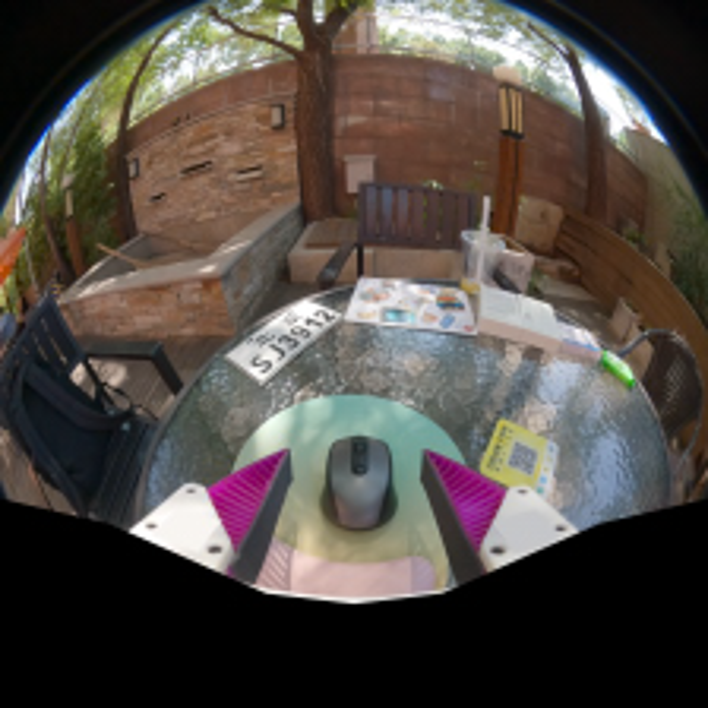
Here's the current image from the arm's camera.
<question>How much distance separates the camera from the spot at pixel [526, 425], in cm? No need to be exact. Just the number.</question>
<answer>28</answer>
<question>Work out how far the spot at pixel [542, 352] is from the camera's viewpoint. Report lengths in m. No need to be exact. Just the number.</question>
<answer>0.37</answer>
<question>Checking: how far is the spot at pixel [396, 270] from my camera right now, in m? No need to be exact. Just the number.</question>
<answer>2.11</answer>
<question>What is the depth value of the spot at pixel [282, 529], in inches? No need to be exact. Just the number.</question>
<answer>8</answer>
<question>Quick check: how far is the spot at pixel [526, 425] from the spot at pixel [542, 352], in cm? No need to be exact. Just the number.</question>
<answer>16</answer>
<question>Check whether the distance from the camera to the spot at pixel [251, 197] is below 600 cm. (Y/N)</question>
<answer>Y</answer>
